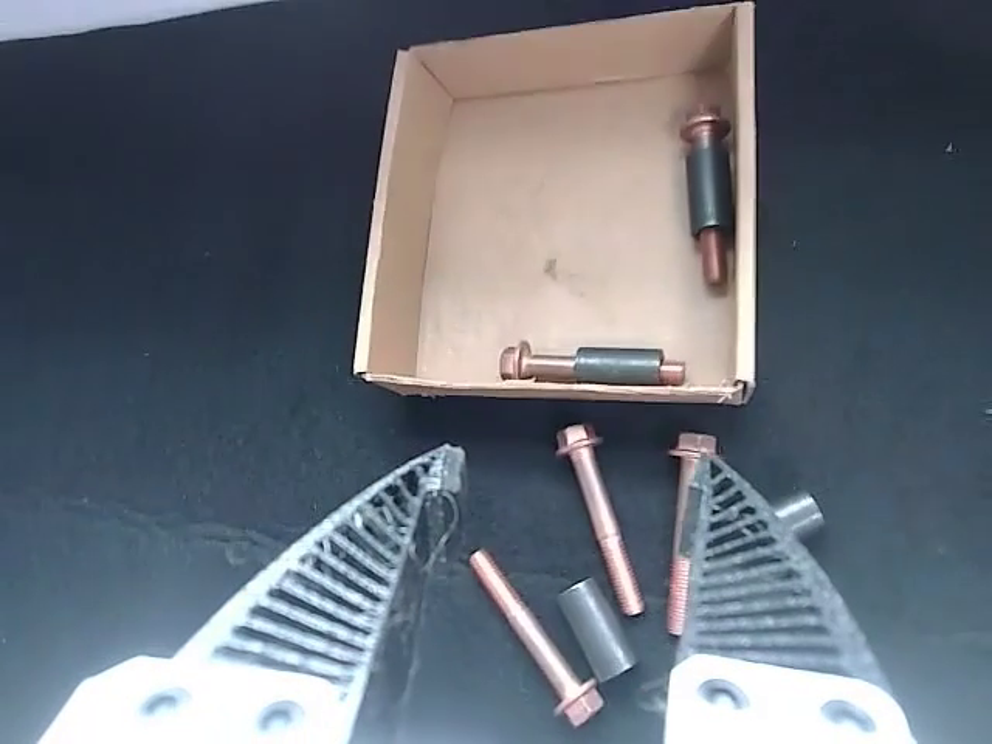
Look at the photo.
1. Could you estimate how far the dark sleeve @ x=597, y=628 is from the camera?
26.6 cm.
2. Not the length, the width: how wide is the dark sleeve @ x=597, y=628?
1.8 cm.
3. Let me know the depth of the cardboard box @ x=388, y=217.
30.2 cm.
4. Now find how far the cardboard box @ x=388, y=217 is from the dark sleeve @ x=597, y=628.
18.6 cm.
